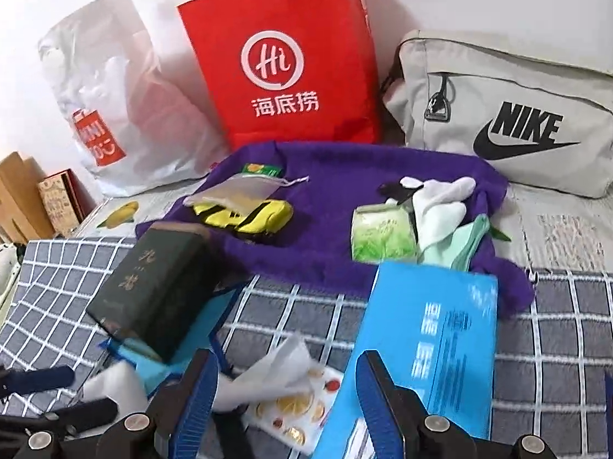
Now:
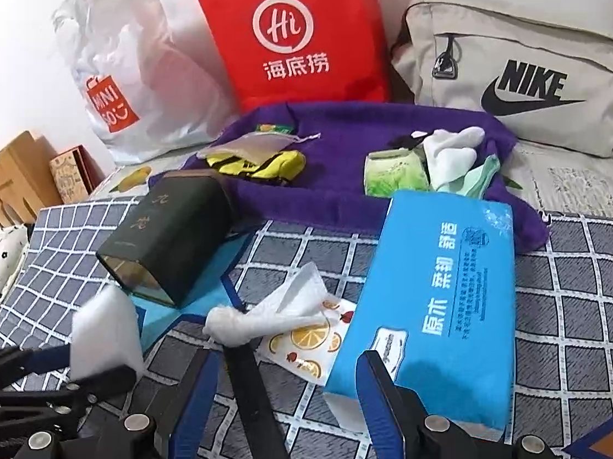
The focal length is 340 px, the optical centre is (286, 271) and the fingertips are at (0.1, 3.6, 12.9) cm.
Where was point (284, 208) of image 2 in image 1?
[270, 266]
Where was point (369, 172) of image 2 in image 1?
[357, 229]
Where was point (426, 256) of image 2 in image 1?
[409, 338]
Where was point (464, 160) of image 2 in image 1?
[452, 218]
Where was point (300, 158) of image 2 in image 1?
[287, 209]
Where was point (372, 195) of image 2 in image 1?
[358, 260]
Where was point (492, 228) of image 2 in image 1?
[475, 308]
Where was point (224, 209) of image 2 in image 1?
[210, 265]
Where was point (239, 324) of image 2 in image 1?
[227, 390]
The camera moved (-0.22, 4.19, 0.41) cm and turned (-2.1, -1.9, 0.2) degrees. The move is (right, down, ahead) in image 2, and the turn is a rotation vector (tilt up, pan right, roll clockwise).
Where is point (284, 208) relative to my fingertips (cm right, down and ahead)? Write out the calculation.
In image 1: (270, 266)
Lens distortion: small
With the camera's turn undone = (270, 266) rotated by (2.1, 1.9, -0.2) degrees = (281, 254)
Shift in y = 254 - 208 = 46 px
Pixels from centre = 254 - 271 = -17 px
Depth = (focal length · move down - pixels from centre · move ahead) / shift = (340 · 4.19 - (-17) · 0.41) / 46 = (1424.6 - (-6.97)) / 46 = 1431.57 / 46 = 31.1 cm
Right of the camera = (x - centre x) · depth / focal length = (284 - 286) · 31.1 / 340 = -0.2 cm
Down from the camera = (y - centre y) · depth / focal length = (208 - 271) · 31.1 / 340 = -5.8 cm
Offset = (right, down, depth) - fingertips = (-0.2, -5.8, 31.1) - (0.1, 3.6, 12.9) = (-0.3, -9.4, 18.2) cm
Would closing now pinch that exact spot? no
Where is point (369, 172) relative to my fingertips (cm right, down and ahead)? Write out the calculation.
In image 1: (357, 229)
Lens distortion: too large to triangulate
Depth ≈ 29.9 cm
Right of the camera ≈ 7.7 cm
Down from the camera ≈ -9.2 cm
Offset = (right, down, depth) - fingertips = (7.7, -9.2, 29.9) - (0.1, 3.6, 12.9) = (7.6, -12.8, 17.0) cm
Would closing now pinch that exact spot? no
